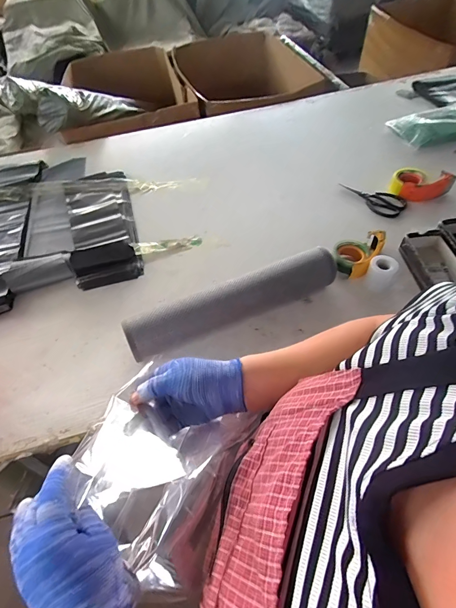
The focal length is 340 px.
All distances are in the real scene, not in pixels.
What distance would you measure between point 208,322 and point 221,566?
48.9 cm

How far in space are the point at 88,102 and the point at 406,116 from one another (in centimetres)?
135.1

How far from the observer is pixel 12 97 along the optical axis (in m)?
1.379

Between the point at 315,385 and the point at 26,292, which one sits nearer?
the point at 315,385

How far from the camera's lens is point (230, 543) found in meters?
0.290

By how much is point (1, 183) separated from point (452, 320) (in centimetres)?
142.9

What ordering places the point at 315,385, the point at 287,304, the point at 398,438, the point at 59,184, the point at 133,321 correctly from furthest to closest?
1. the point at 59,184
2. the point at 287,304
3. the point at 133,321
4. the point at 315,385
5. the point at 398,438

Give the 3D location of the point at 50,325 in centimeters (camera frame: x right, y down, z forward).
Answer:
(-43.9, 5.4, 83.6)

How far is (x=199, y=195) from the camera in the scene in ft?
3.716

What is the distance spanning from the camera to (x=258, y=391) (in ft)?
1.372

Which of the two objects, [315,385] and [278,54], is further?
[278,54]

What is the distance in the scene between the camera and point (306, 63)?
1.997m

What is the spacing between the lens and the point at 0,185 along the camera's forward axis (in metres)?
1.196

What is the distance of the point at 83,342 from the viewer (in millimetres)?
801

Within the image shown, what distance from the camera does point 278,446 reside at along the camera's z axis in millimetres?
306

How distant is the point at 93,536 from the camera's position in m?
0.299

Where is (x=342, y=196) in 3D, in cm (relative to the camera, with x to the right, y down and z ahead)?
(36.7, -34.5, 108.6)

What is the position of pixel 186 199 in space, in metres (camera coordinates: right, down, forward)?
(-0.137, -0.348, 1.128)

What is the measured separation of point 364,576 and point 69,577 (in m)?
0.230

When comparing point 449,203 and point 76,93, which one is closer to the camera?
point 449,203

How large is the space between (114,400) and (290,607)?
0.280 metres

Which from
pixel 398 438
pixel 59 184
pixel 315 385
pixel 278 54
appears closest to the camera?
pixel 398 438

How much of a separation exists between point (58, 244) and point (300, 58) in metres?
1.902
